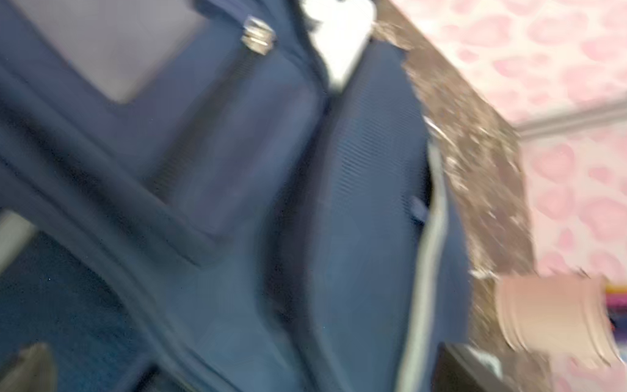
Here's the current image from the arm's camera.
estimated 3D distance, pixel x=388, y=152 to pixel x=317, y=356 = 0.13 metres
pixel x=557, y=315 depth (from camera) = 0.60 metres
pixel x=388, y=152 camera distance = 0.27 metres
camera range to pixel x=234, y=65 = 0.19 metres
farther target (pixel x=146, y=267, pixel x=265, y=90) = Pixel x=265, y=90
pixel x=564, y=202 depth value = 0.87 metres
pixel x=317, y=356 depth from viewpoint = 0.18 metres
